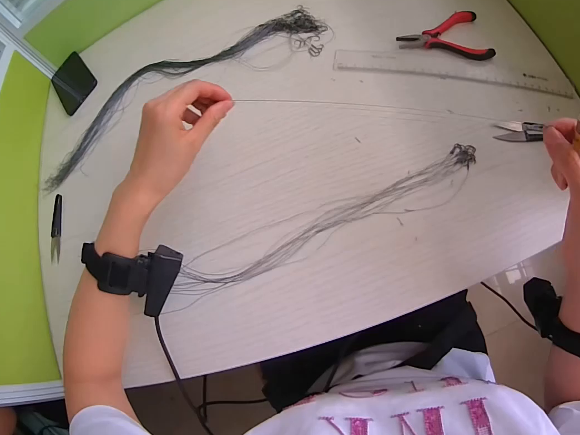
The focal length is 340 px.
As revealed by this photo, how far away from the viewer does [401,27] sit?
36.5cm

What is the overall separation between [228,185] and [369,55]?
0.224 meters

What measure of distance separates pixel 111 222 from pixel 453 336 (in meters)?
0.464

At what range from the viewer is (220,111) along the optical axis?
1.001 ft

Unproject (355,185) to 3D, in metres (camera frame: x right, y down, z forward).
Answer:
(0.065, -0.032, 0.336)

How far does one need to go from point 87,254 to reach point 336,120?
0.974 feet

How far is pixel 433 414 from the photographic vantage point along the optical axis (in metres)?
0.211

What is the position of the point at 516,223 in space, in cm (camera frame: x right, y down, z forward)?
(22.6, 0.8, 28.8)

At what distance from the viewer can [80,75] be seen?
50.2cm

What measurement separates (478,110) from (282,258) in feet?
0.871

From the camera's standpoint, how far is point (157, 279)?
316 mm

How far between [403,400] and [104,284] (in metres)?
0.276

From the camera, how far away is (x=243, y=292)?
13.36 inches

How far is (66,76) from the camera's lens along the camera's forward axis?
515 millimetres

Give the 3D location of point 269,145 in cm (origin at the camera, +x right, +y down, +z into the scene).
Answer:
(-2.4, -7.8, 36.7)

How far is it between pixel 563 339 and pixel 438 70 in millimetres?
325

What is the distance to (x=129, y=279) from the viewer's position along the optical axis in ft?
0.959

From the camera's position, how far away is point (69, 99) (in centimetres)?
49.4
